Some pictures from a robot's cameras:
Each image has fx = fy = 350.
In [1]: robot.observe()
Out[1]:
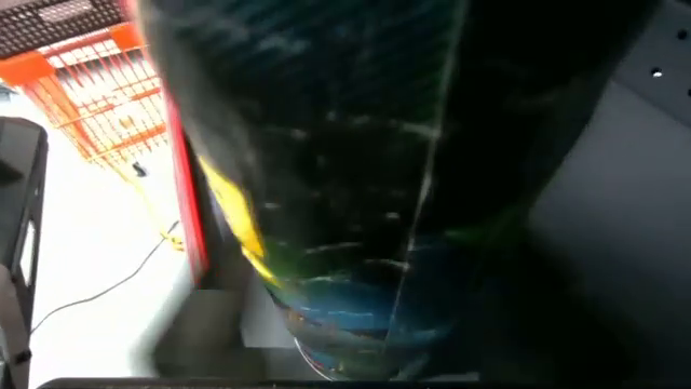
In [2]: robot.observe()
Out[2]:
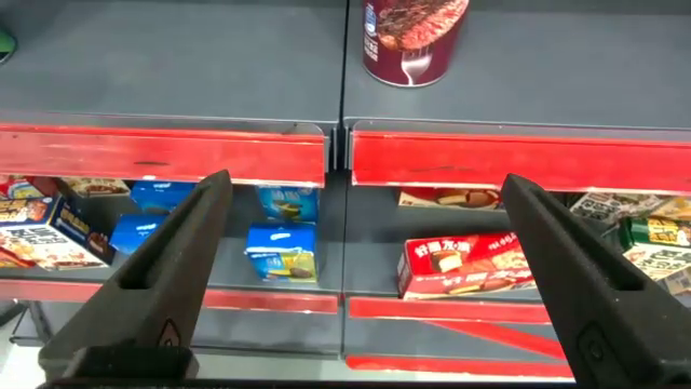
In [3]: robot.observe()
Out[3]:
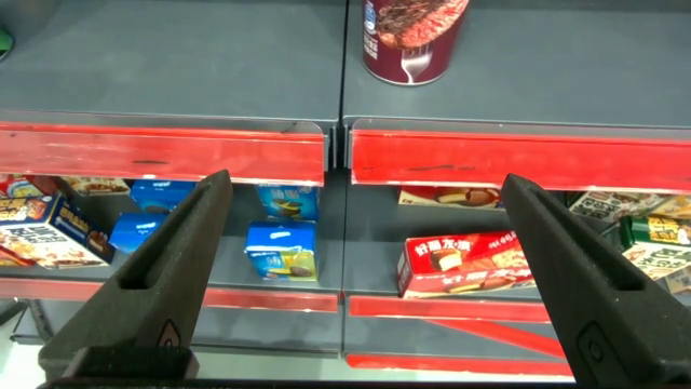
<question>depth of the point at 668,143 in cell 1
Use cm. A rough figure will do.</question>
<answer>23</answer>
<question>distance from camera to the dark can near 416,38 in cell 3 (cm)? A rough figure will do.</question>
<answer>21</answer>
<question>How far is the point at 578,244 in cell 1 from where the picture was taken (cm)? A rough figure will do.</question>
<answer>20</answer>
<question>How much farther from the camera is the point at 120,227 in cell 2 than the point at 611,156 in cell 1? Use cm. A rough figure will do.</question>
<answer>25</answer>
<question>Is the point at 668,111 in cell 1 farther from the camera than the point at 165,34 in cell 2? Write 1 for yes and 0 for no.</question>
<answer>0</answer>
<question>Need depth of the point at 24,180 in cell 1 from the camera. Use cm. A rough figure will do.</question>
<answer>37</answer>
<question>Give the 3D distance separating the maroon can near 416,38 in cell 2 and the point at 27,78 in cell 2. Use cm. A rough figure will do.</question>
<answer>30</answer>
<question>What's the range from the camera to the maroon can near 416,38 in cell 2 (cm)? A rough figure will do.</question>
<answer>21</answer>
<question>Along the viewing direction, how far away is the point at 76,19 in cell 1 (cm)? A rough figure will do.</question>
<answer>59</answer>
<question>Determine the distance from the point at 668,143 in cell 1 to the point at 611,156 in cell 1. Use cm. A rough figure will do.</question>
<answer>4</answer>
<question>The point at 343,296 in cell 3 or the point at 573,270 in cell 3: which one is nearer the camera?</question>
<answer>point at 573,270 in cell 3</answer>
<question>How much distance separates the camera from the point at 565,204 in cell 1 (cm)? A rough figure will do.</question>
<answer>21</answer>
